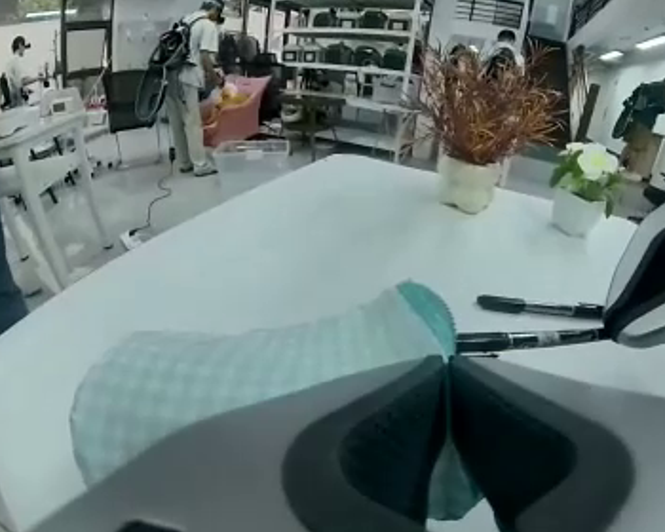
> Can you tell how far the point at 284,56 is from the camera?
I'd estimate 335.8 centimeters.
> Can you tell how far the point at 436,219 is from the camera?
I'd estimate 39.2 centimeters.
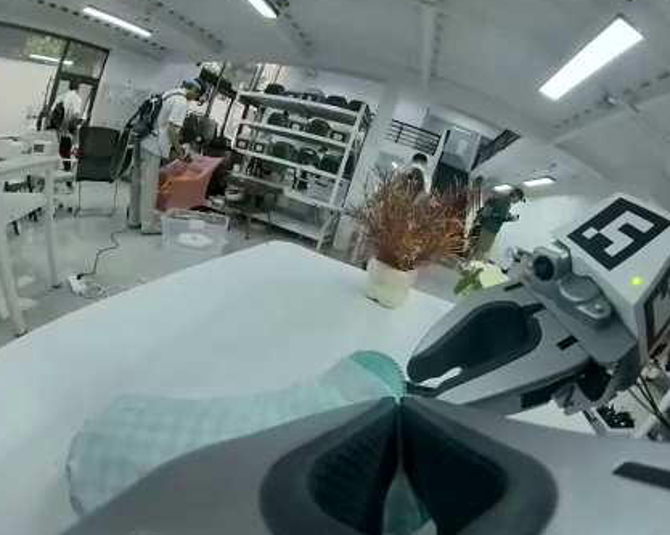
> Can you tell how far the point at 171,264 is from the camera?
I'd estimate 189.9 centimeters.
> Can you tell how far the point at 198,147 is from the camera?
I'd estimate 327.4 centimeters.
